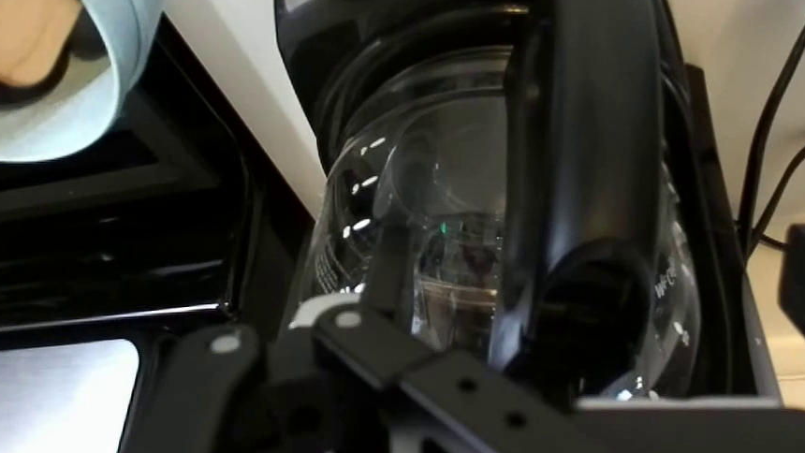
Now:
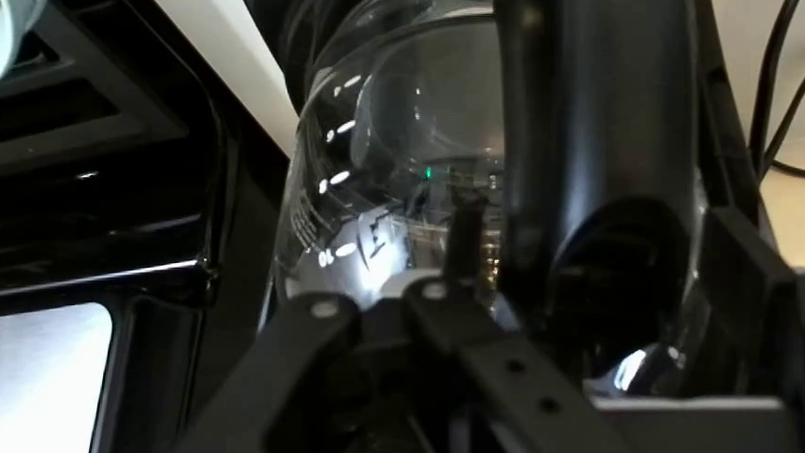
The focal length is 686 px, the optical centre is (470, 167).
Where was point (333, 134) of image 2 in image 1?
[358, 187]
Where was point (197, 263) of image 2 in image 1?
[217, 307]
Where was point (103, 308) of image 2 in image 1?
[131, 344]
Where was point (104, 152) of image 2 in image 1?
[138, 197]
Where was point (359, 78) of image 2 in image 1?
[384, 140]
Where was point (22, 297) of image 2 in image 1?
[52, 331]
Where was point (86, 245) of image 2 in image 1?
[109, 284]
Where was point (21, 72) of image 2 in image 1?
hidden
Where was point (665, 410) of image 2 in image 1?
on the gripper
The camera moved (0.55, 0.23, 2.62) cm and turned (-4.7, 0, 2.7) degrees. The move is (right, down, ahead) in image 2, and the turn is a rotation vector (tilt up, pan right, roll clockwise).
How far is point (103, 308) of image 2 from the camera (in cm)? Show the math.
In image 1: (131, 344)
Lens distortion: small
Corrected for the turn = (131, 344) rotated by (4.7, 0, -2.7) degrees = (144, 300)
Shift in x = 144 − 103 = 41 px
Pixels from centre = 144 − 470 = -326 px
Depth = (focal length × move right − pixels from centre × move ahead) ÷ shift = (686 × 0.55 − (-326) × 2.62) ÷ 41 = (377.3 − (-854.12)) ÷ 41 = 1231.42 ÷ 41 = 30.0 cm
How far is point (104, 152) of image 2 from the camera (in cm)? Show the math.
In image 1: (138, 197)
Lens distortion: small
Corrected for the turn = (138, 197) rotated by (4.7, 0, -2.7) degrees = (139, 156)
Shift in x = 139 − 104 = 35 px
Pixels from centre = 139 − 470 = -331 px
Depth = (focal length × move right − pixels from centre × move ahead) ÷ shift = (686 × 0.55 − (-331) × 2.62) ÷ 35 = (377.3 − (-867.22)) ÷ 35 = 1244.52 ÷ 35 = 35.6 cm
